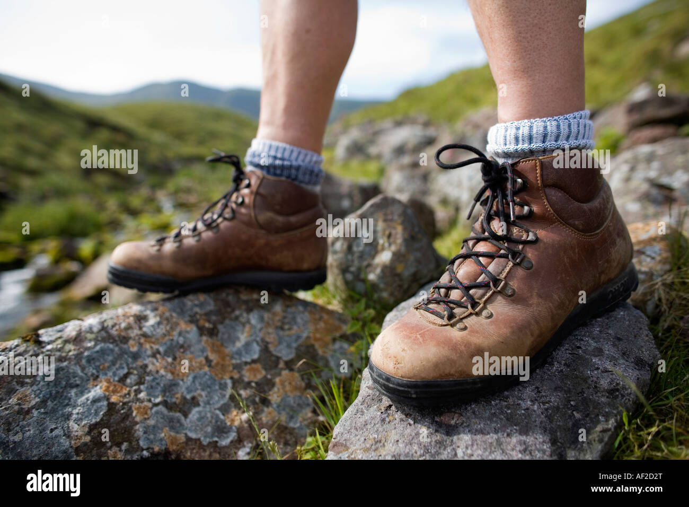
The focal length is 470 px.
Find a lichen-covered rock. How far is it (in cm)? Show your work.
Location: (521, 410)
Edges: (328, 454), (656, 366)
Apparent span = sqrt((656 - 328)^2 + (454 - 366)^2) = 340 px
Actual span ≈ 31.2 cm
Distance = focal length * actual span / apparent span = 470 * 31.2 / 340 = 43.1 cm
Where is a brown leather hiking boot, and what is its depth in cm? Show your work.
Location: (509, 282)
Edges: (399, 399), (606, 183)
Apparent span = sqrt((606 - 399)^2 + (399 - 183)^2) = 299 px
Actual span ≈ 29.7 cm
Distance = focal length * actual span / apparent span = 470 * 29.7 / 299 = 46.7 cm
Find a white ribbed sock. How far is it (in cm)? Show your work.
Location: (539, 136)
Edges: (486, 147), (592, 128)
Apparent span = sqrt((592 - 486)^2 + (147 - 128)^2) = 108 px
Actual span ≈ 10.8 cm
Distance = focal length * actual span / apparent span = 470 * 10.8 / 108 = 47.0 cm
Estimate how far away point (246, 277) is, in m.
0.684
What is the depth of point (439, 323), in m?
0.449
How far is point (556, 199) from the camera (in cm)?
47.8
